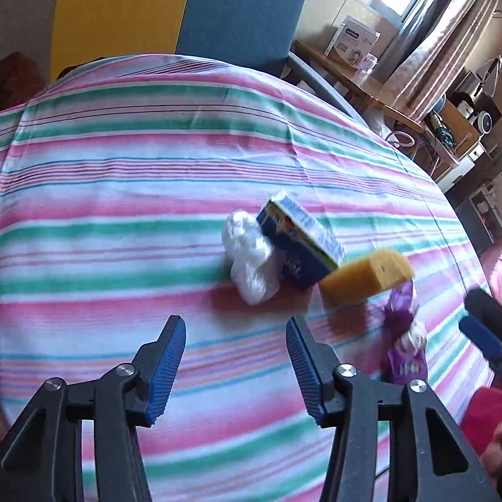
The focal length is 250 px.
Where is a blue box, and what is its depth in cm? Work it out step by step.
Pixel: (313, 253)
Edges: (266, 203), (324, 276)
Size in pixels = sqrt((324 - 266)^2 + (276 - 203)^2) = 93 px
True size ≈ 7.1 cm
Distance from the camera = focal length * true size / size in pixels = 250 * 7.1 / 93 = 19.1 cm
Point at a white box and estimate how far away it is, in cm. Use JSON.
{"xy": [352, 50], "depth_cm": 71.4}
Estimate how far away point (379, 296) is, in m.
0.244
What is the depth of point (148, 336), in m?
0.157
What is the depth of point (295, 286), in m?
0.216
